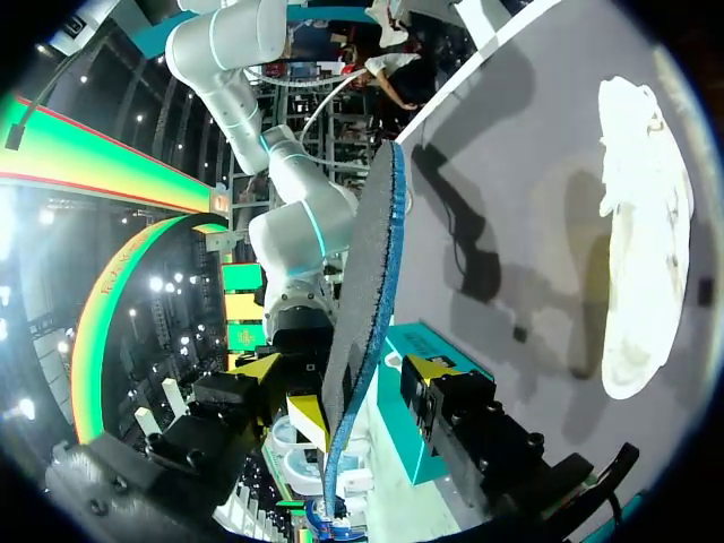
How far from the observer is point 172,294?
4.74 m

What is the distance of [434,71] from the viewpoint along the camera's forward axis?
1417 millimetres

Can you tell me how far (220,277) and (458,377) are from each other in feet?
25.77

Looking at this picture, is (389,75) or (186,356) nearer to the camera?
(389,75)

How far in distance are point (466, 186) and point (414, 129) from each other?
1.122 feet

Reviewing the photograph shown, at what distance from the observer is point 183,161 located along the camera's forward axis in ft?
14.75

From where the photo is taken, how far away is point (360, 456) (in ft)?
15.23

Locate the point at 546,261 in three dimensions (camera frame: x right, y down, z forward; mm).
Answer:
(273, -13, 259)

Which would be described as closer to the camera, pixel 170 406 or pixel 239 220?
pixel 239 220

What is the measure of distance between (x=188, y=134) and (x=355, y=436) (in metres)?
8.69

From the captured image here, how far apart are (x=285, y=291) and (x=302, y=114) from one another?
2516 mm

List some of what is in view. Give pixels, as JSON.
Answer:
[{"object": "shoe", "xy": [639, 225]}, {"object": "insole", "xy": [369, 283]}]

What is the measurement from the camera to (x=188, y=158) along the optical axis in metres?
4.64

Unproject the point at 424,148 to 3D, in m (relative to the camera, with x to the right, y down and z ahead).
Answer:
(0.203, -0.352, 0.606)

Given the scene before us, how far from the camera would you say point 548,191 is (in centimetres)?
24.0

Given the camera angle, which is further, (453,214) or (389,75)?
(389,75)

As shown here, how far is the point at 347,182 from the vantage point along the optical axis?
2347mm

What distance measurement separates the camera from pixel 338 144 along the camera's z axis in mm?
2375
